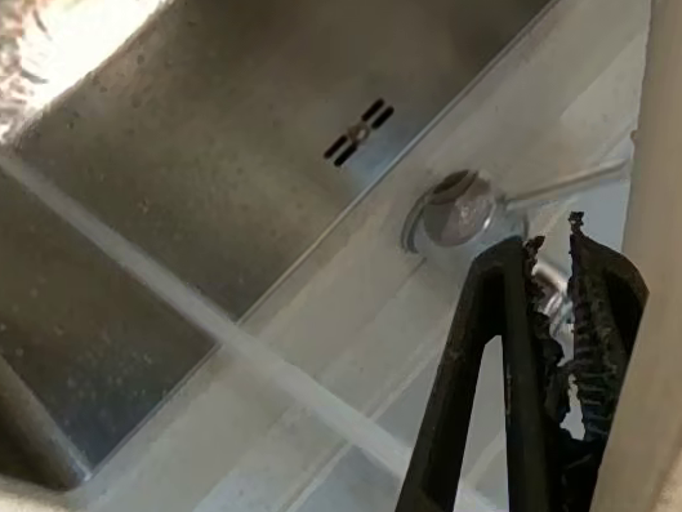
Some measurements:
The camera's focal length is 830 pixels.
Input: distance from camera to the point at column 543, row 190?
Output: Its depth is about 57.2 centimeters.
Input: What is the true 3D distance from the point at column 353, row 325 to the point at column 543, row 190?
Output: They're about 16.1 centimeters apart.
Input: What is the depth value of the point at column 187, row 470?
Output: Depth: 50.8 centimeters.
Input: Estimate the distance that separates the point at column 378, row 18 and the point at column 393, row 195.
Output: I'd say 12.0 centimeters.
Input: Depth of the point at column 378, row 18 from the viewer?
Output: 54.0 centimeters.
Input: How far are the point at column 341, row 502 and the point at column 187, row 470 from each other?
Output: Roughly 9.7 centimeters.
